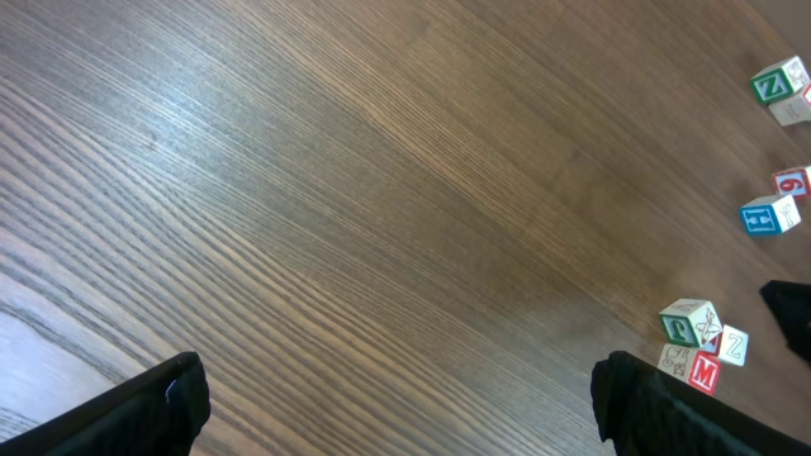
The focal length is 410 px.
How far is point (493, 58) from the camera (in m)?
0.344
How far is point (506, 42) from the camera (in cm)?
34.9
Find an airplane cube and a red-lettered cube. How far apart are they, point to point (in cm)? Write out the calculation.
Airplane cube: at (781, 80), depth ≈ 41.1 cm
Red-lettered cube: at (790, 179), depth ≈ 41.7 cm
Offset across the image ≈ 10.0 cm
Depth offset = 41.7 − 41.1 = 0.6 cm
Distance = √(offset across the image² + depth offset²) = √(10.0² + 0.6²) = 10.0 cm
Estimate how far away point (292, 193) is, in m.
0.286
